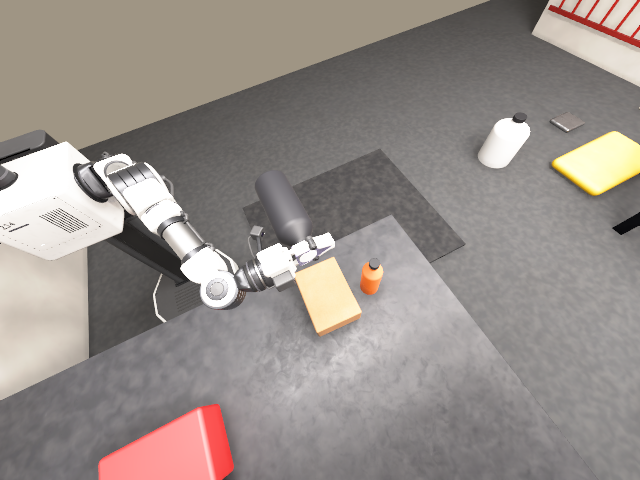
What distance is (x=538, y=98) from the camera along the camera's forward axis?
103.17 inches

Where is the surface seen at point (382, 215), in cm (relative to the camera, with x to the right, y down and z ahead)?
(50.8, -19.9, 208.4)

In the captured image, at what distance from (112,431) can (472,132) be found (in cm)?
315.8

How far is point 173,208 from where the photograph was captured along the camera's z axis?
0.50 metres

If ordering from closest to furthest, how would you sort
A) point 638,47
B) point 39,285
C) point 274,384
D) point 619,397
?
1. point 274,384
2. point 619,397
3. point 39,285
4. point 638,47

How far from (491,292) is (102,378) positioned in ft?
6.90

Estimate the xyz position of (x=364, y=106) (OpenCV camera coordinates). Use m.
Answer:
(0.487, -1.460, 2.806)

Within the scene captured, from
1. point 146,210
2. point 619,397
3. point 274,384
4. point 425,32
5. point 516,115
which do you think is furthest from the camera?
point 425,32

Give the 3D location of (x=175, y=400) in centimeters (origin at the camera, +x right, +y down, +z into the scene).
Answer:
(-46.7, 51.8, 82.9)

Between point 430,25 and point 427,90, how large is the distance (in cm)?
147.0

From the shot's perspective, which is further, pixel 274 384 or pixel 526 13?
pixel 526 13

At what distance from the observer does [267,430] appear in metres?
0.77

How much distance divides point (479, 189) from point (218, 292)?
234.1 cm

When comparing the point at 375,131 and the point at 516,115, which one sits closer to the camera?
the point at 516,115

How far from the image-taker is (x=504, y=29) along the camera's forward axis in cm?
329.1

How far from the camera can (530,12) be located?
3.43 meters

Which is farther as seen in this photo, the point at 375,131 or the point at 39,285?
the point at 375,131

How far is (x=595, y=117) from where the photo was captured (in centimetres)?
242.6

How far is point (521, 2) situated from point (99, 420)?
5929 mm

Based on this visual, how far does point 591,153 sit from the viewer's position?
2.12 meters

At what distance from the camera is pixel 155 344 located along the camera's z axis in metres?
0.92

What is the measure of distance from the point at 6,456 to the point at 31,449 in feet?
0.25

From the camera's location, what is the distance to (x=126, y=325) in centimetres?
186.3
